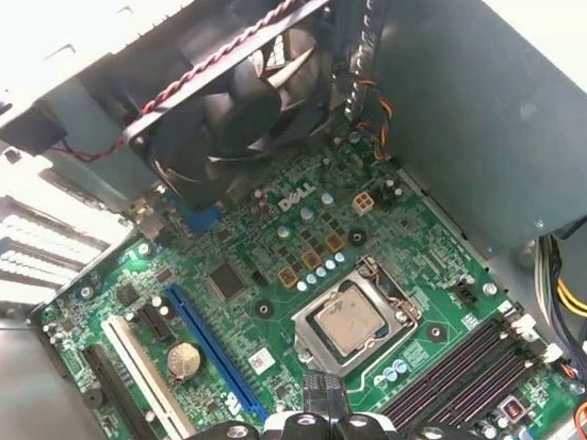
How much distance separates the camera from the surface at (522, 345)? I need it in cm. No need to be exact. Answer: approximately 23 centimeters
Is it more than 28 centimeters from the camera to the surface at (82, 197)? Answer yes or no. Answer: no
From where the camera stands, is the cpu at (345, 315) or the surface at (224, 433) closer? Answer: the surface at (224, 433)
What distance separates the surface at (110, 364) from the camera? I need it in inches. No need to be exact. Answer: approximately 10 inches
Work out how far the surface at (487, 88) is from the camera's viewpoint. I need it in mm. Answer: approximately 171 millimeters
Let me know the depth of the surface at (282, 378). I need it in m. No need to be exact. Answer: approximately 0.24 meters
